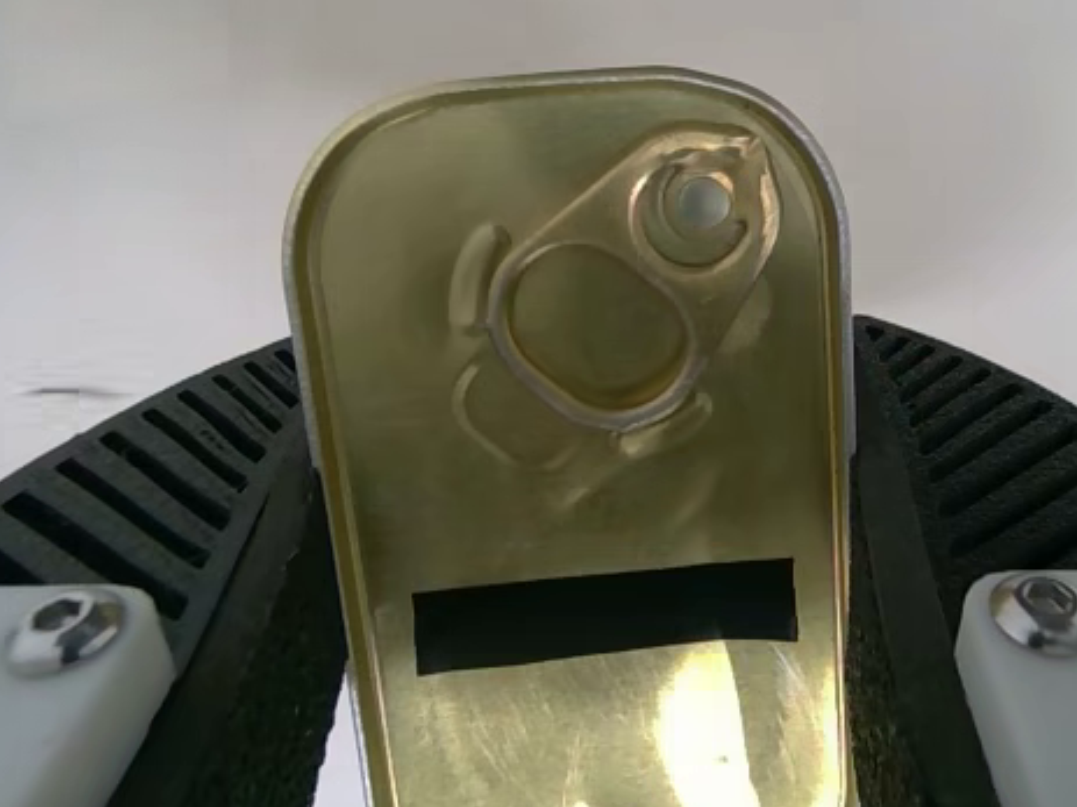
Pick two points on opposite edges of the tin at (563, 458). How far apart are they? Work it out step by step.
Actual size ≈ 5.3 cm
Endpoints: (320, 465), (852, 451)
Apparent size = sqrt((852 - 320)^2 + (465 - 451)^2) = 532 px
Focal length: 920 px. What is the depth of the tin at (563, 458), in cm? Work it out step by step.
Depth = focal length * actual size / apparent size = 920 * 5.3 / 532 = 9.2 cm
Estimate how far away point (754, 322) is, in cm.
9.2
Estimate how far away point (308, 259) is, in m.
0.087
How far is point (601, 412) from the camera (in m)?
0.092
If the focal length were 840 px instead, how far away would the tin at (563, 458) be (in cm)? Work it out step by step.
Depth = focal length * actual size / apparent size = 840 * 5.3 / 532 = 8.4 cm
